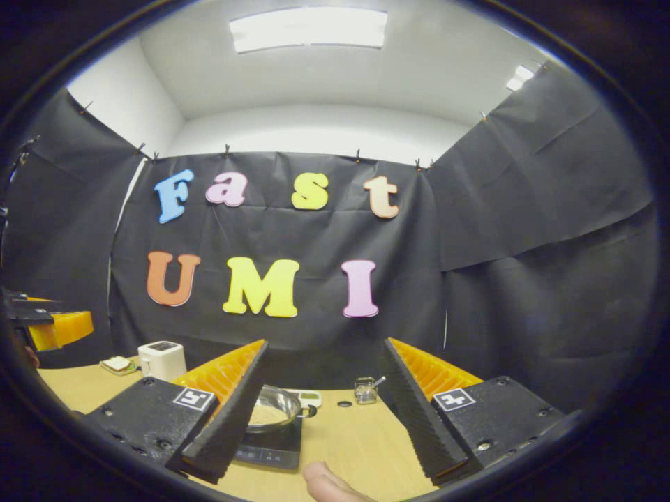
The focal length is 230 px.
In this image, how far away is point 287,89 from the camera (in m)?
2.139

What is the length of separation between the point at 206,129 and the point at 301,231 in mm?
2368

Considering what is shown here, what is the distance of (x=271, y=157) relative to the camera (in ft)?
4.330

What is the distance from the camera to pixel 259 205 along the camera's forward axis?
1.188 m

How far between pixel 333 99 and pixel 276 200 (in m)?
2.333

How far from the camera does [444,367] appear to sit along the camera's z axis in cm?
9.6

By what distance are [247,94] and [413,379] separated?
3.415 meters

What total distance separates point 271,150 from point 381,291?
1270 mm

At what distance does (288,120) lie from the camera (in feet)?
7.030

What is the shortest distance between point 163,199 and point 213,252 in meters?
0.575

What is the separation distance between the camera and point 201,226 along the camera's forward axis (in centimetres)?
105.5

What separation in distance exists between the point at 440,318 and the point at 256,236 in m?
1.064

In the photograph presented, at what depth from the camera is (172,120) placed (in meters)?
1.879

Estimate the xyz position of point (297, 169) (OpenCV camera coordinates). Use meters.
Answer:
(-0.230, -0.584, 1.314)

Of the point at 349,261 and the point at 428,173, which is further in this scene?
the point at 428,173

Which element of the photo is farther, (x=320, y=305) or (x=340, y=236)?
(x=340, y=236)

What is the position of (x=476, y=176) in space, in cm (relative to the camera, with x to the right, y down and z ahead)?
(71.1, -42.7, 89.3)

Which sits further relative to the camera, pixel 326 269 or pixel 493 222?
pixel 326 269

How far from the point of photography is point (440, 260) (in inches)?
42.97

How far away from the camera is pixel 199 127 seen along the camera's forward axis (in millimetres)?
2105

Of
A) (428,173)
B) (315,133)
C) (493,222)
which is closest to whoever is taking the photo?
(493,222)

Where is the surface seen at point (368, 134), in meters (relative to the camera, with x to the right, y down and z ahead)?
(0.382, -1.439, 2.100)

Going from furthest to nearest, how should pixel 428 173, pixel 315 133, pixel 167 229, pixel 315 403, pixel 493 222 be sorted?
pixel 315 133, pixel 428 173, pixel 167 229, pixel 493 222, pixel 315 403
